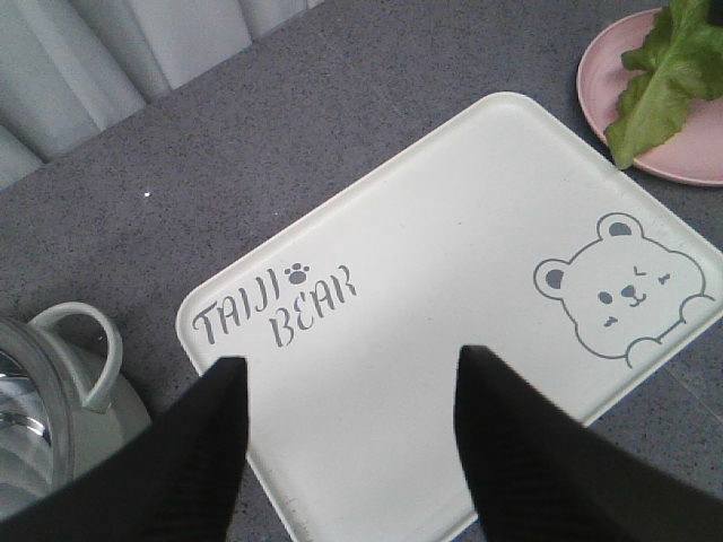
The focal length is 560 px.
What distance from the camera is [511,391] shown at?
0.096 metres

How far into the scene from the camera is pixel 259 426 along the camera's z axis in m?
0.421

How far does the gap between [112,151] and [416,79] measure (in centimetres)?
31.7

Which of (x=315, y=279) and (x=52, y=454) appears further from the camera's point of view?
(x=315, y=279)

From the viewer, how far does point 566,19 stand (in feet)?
1.881

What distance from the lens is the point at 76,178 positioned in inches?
22.21

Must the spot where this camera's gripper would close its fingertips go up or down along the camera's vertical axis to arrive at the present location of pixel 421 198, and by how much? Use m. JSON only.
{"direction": "up", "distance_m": 0.072}

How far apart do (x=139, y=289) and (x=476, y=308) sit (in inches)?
11.37

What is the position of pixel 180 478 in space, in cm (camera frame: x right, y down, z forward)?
(-2.2, 3.1, 7.5)

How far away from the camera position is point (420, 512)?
38.1cm

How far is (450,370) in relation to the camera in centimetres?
42.4

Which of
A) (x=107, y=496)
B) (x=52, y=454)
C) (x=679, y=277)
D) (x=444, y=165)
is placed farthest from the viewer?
(x=444, y=165)

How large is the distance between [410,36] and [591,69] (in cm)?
18.6

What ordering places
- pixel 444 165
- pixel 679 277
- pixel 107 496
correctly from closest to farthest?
pixel 107 496 → pixel 679 277 → pixel 444 165

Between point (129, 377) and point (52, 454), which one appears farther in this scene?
point (129, 377)

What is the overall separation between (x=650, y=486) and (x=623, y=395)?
374 mm

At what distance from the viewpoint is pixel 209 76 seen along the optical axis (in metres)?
0.608

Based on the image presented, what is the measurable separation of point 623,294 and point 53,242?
1.639ft

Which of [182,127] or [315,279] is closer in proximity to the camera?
[315,279]

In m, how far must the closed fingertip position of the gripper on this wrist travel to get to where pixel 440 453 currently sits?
0.307

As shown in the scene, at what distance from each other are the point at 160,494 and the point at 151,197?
1.664ft

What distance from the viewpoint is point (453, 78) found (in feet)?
1.837

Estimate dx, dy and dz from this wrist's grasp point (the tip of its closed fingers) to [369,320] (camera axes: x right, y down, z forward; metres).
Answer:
(0.016, 0.030, 0.329)

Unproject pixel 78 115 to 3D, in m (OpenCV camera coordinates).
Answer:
(-0.273, -0.131, 0.568)

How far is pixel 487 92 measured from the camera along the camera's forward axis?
54.5 centimetres

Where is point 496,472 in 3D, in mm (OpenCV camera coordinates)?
(25, 38, 95)

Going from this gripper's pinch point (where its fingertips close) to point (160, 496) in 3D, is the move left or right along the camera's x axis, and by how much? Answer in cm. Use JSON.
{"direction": "left", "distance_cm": 2.3}
